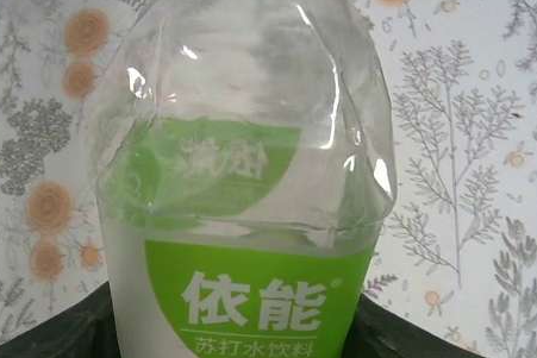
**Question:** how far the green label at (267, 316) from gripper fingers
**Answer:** 5.8 centimetres

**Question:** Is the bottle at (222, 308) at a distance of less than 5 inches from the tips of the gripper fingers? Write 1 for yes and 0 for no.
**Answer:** 1

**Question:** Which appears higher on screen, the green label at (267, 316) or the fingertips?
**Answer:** the fingertips

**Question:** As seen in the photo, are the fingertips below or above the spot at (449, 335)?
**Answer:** above

